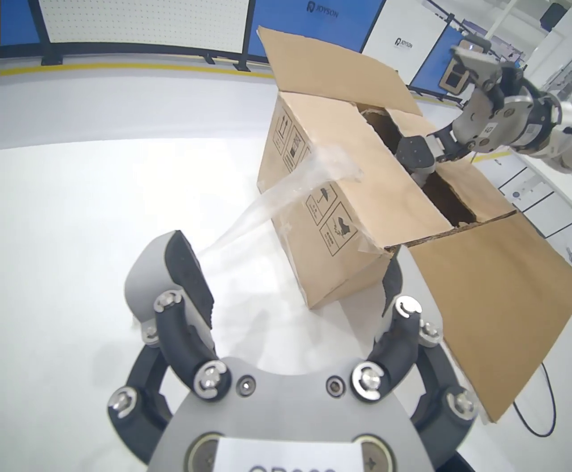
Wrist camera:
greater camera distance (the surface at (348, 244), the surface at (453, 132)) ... surface at (453, 132)
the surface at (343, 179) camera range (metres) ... 0.193
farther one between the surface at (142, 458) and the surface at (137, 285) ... surface at (137, 285)
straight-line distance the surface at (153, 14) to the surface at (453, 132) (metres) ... 2.270
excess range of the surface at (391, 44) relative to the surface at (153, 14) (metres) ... 1.048
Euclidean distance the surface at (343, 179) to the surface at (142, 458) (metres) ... 0.200
